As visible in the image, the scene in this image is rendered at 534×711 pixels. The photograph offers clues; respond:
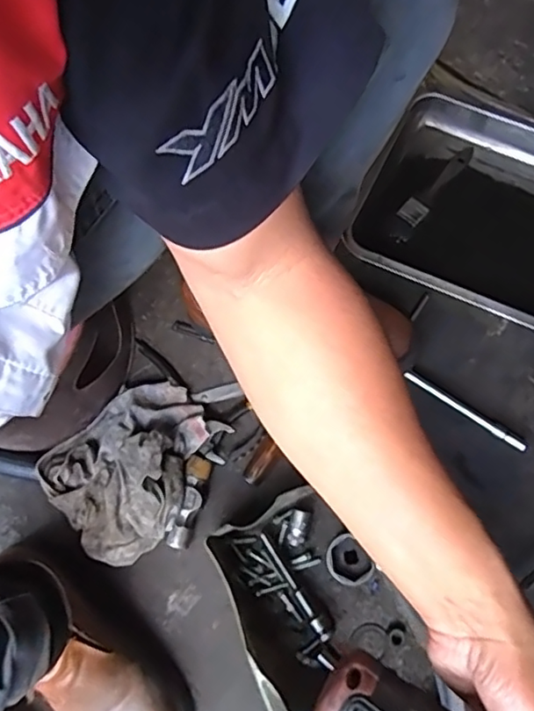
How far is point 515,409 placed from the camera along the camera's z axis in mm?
696

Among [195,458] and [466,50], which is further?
[466,50]

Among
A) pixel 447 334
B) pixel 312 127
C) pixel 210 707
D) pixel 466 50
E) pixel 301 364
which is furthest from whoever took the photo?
pixel 466 50

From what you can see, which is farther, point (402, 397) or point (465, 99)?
point (465, 99)

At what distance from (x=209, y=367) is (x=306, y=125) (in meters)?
0.49

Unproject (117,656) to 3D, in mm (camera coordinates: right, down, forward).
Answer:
(-153, 308, 585)

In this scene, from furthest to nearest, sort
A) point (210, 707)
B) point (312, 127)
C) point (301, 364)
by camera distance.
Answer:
point (210, 707) > point (301, 364) > point (312, 127)

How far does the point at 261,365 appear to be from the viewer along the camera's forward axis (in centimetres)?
33.0

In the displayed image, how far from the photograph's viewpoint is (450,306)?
733 millimetres

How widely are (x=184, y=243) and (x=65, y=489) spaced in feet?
1.57

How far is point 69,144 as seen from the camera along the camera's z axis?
10.62 inches

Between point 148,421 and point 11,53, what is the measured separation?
1.750 ft

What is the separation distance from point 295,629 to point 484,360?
1.295ft

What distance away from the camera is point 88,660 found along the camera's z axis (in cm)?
56.4

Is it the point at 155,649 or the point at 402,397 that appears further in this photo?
the point at 155,649

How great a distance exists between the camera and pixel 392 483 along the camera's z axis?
327 millimetres

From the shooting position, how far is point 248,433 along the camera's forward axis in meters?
0.70

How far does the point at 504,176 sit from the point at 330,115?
613 millimetres

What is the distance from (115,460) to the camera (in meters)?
0.67

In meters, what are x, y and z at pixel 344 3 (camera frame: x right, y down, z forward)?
(0.034, -0.154, 0.249)

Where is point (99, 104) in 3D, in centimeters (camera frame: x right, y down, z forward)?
(-6.4, -9.7, 22.0)

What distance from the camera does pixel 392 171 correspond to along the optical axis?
0.78 m

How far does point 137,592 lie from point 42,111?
0.59 m
